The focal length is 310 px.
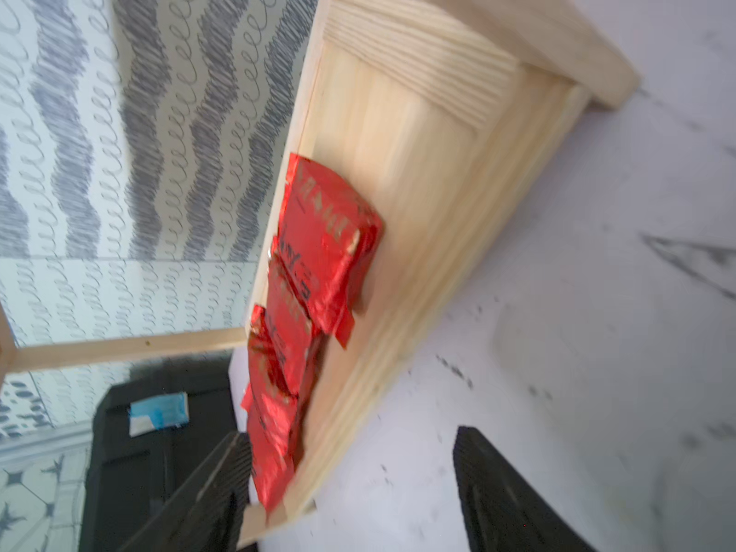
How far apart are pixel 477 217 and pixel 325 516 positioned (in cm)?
24.4

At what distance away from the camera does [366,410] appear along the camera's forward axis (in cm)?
15.6

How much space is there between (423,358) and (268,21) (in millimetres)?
289

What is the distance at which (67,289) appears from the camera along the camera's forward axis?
347 mm

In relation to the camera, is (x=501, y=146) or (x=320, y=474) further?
(x=320, y=474)

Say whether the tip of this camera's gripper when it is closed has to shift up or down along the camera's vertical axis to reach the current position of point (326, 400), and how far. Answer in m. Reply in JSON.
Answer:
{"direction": "down", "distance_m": 0.024}

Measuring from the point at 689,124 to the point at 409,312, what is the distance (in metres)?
0.092

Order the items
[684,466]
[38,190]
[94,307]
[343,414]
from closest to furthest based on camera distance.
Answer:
[684,466]
[343,414]
[38,190]
[94,307]

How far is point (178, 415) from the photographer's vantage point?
434 mm

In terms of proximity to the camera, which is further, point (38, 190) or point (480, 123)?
point (38, 190)

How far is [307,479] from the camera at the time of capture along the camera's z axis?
0.689ft

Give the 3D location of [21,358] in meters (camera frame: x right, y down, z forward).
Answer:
(-0.276, 0.061, 0.229)

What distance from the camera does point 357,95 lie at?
159mm

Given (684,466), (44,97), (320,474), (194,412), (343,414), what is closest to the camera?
(684,466)

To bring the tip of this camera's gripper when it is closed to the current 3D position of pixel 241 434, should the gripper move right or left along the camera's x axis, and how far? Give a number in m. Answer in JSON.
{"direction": "left", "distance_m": 0.032}

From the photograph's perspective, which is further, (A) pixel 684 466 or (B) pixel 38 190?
(B) pixel 38 190

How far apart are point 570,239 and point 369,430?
14.7 cm

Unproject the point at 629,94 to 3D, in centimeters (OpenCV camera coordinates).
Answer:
(7.1, -4.6, 8.8)

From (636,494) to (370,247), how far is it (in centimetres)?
10.6

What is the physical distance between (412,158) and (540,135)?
0.167 feet

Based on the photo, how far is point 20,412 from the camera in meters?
0.448

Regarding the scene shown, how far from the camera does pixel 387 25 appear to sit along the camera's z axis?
5.35 inches

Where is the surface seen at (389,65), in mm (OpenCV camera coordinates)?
(9, -88, 137)

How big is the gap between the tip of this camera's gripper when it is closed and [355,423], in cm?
7.1

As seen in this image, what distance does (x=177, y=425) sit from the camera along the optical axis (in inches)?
16.79

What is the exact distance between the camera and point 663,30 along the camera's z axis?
3.25 inches

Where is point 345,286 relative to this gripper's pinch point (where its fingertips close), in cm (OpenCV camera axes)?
(-0.5, -4.4, 4.2)
